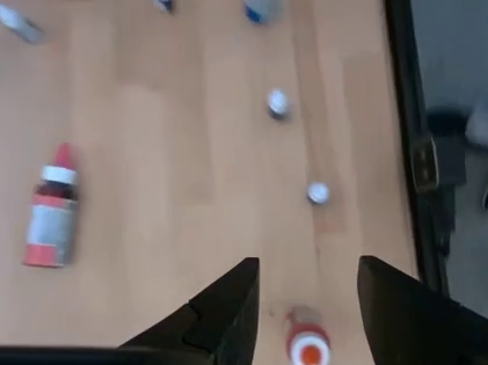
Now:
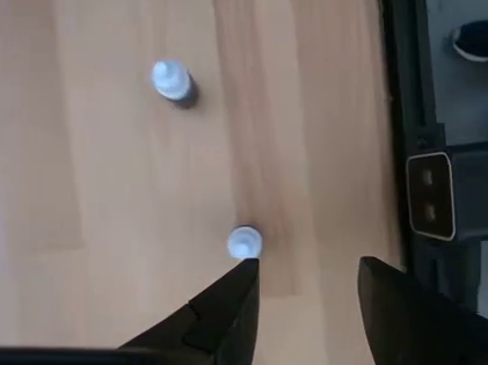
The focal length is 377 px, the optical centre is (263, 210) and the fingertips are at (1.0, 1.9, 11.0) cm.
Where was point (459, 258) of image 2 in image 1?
[443, 204]
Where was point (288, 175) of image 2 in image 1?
[340, 159]
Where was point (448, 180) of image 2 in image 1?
[433, 154]
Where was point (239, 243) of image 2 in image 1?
[316, 189]
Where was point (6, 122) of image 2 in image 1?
[172, 128]
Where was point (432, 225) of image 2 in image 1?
[427, 181]
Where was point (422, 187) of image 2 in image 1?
[420, 160]
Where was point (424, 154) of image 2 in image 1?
[420, 143]
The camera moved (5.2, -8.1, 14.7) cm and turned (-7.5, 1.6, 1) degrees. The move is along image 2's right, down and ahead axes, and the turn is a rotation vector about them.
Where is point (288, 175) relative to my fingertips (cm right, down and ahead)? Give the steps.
Same point in image 1: (340, 159)
Lens distortion: small
With the camera's turn undone = (340, 159) rotated by (7.5, -1.6, -1) degrees = (330, 107)
Shift in y = 107 - 175 = -68 px
Pixels from centre = 107 - 210 = -103 px
Depth = (focal length · move down - pixels from centre · move ahead) / shift = (377 · (-8.1) - (-103) · 14.7) / (-68) = (-3053.7 - (-1514.1)) / (-68) = -1539.6 / (-68) = 22.6 cm
Right of the camera = (x - centre x) · depth / focal length = (288 - 263) · 22.6 / 377 = 1.5 cm
Down from the camera = (y - centre y) · depth / focal length = (175 - 210) · 22.6 / 377 = -2.1 cm
Offset = (right, down, depth) - fingertips = (1.5, -2.1, 22.6) - (1.0, 1.9, 11.0) = (0.5, -4.0, 11.6) cm
Between the fingers? no
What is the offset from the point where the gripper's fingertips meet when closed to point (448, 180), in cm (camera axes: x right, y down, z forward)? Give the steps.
Same point in image 1: (433, 154)
Lens distortion: small
With the camera's turn undone = (433, 154) rotated by (7.5, -1.6, -1) degrees = (424, 100)
Shift in y = 100 - 180 = -80 px
Pixels from centre = 100 - 210 = -110 px
Depth = (focal length · move down - pixels from centre · move ahead) / shift = (377 · (-8.1) - (-110) · 14.7) / (-80) = (-3053.7 - (-1617)) / (-80) = -1436.7 / (-80) = 18.0 cm
Right of the camera = (x - centre x) · depth / focal length = (448 - 263) · 18.0 / 377 = 8.8 cm
Down from the camera = (y - centre y) · depth / focal length = (180 - 210) · 18.0 / 377 = -1.4 cm
Offset = (right, down, depth) - fingertips = (8.8, -1.4, 18.0) - (1.0, 1.9, 11.0) = (7.8, -3.3, 7.0) cm
Between the fingers? no
